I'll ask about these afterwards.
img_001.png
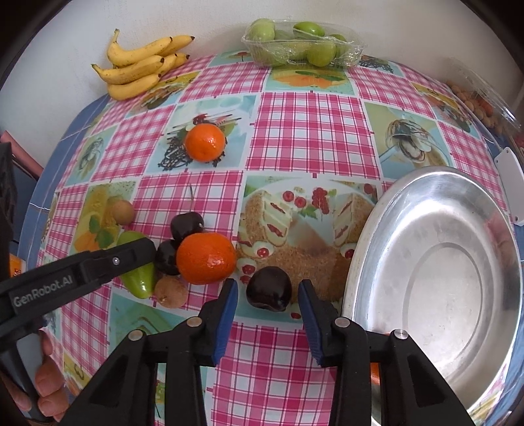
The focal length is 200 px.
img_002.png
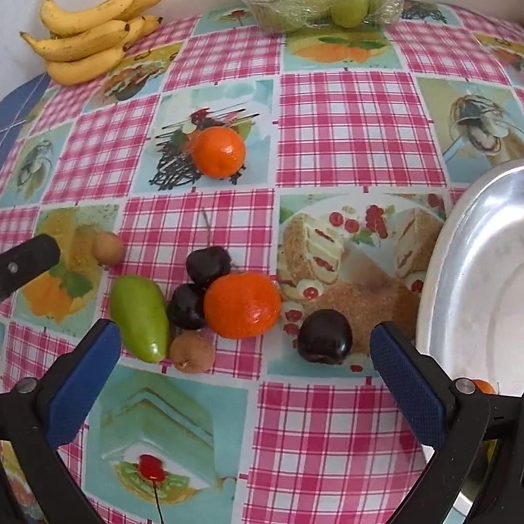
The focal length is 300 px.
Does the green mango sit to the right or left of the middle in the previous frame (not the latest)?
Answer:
left
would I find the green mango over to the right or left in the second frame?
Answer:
left
